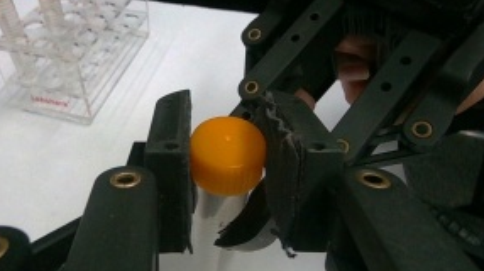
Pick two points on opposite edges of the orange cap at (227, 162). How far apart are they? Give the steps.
Real size ~ 2.0 cm
Edge pixels: (227, 117), (227, 195)
Size in pixels = 195 - 117 = 78 px
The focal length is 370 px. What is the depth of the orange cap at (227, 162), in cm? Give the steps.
Distance from the camera = focal length * real size / size in pixels = 370 * 2.0 / 78 = 9.5 cm
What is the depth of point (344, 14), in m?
0.135
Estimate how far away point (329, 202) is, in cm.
7.2
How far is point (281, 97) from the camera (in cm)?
9.6
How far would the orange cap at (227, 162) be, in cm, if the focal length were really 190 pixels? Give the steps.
Distance from the camera = focal length * real size / size in pixels = 190 * 2.0 / 78 = 4.9 cm
